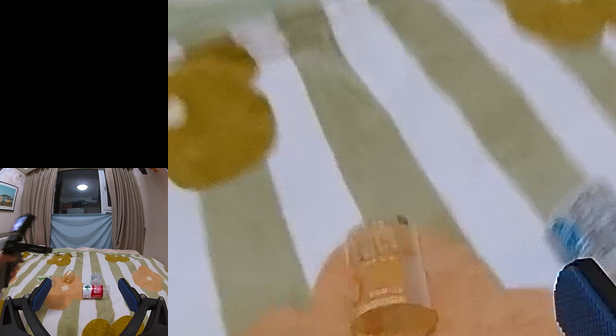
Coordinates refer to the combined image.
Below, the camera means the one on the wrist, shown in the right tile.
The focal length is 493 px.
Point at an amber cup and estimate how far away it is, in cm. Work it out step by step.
Position in the image: (389, 283)
Edges: (348, 292), (426, 274)
Apparent size = sqrt((426 - 348)**2 + (292 - 274)**2) = 80 px
Physical size ~ 5.4 cm
Distance from the camera = focal length * physical size / apparent size = 493 * 5.4 / 80 = 33.3 cm
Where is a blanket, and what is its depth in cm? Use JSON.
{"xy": [274, 128], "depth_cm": 51.2}
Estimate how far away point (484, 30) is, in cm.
58.1
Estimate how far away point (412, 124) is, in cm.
49.9
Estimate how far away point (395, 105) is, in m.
0.523
